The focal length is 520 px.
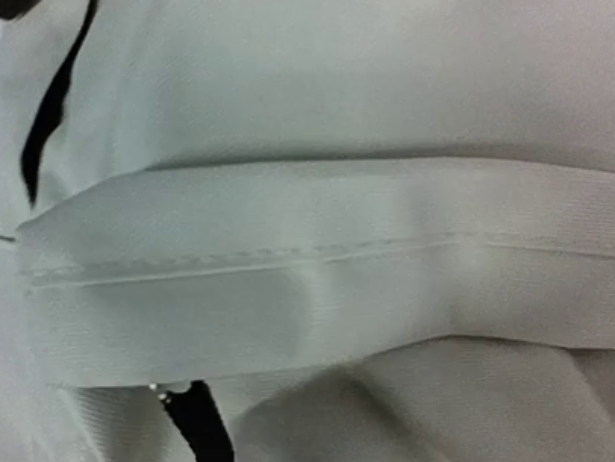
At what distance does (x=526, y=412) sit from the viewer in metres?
0.118

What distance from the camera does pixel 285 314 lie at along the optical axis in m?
0.125

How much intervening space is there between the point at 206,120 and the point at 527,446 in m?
0.120

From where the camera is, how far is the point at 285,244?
0.123 metres

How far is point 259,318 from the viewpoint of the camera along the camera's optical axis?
12.5cm

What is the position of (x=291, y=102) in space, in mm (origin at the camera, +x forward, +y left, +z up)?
(134, 4, 34)

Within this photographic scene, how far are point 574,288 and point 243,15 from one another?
0.112 metres

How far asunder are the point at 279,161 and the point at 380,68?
1.42 inches

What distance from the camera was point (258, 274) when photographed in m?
0.124

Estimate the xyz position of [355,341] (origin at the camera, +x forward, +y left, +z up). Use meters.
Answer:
(0.127, -0.012, -0.027)

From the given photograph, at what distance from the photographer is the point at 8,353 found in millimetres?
152

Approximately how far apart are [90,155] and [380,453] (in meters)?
0.120

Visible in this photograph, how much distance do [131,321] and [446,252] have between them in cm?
7.9

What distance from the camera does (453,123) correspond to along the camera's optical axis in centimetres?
12.9

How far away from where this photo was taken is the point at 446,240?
123mm

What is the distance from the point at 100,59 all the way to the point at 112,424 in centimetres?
11.0

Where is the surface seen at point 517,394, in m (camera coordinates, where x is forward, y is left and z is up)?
(0.120, -0.053, -0.040)

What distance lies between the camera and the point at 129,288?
124 millimetres
